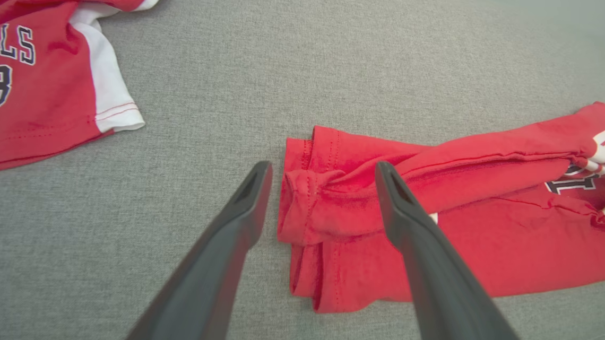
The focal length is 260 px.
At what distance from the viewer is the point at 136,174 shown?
16.4 centimetres

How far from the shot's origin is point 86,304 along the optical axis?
14.3 centimetres

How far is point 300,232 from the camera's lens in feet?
0.441

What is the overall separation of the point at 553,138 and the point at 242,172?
25.6 cm

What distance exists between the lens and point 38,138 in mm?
156

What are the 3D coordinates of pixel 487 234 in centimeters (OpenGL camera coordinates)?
(13.9, -4.9, -18.9)

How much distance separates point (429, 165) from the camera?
0.534 ft

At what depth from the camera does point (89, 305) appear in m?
0.143

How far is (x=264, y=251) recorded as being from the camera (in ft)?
0.542

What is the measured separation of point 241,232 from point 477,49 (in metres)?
0.346

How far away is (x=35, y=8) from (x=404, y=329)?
338mm

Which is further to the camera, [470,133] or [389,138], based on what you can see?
[470,133]

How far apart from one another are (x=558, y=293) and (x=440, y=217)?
13.5cm

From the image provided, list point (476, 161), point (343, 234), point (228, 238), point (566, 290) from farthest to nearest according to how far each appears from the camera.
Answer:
point (566, 290) → point (476, 161) → point (343, 234) → point (228, 238)

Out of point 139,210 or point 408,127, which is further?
point 408,127

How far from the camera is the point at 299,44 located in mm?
228

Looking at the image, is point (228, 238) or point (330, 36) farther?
point (330, 36)

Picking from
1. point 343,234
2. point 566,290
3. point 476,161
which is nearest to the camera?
point 343,234

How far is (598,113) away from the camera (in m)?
0.256

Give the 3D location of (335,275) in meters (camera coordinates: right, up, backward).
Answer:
(0.019, -0.063, -0.156)

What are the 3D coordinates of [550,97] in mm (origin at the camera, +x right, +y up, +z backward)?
(293, 85, -278)

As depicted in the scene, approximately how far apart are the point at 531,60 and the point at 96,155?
467mm
